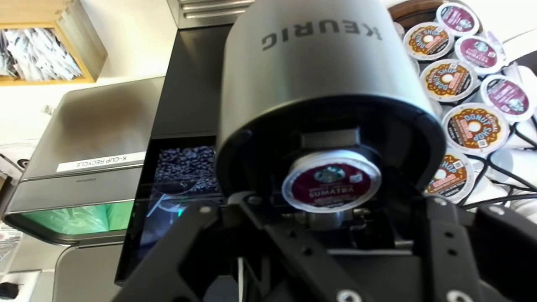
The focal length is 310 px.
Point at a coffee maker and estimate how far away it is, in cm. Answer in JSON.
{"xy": [327, 63], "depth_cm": 13.0}
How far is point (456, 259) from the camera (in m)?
0.084
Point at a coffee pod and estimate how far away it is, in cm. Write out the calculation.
Position in the image: (331, 185)
Opposite edges: (281, 185), (381, 177)
Apparent size = sqrt((381 - 281)**2 + (185 - 177)**2) = 100 px
Actual size ~ 5.0 cm
Depth = focal length * actual size / apparent size = 310 * 5.0 / 100 = 15.5 cm
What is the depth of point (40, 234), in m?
0.437
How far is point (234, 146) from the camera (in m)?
0.142
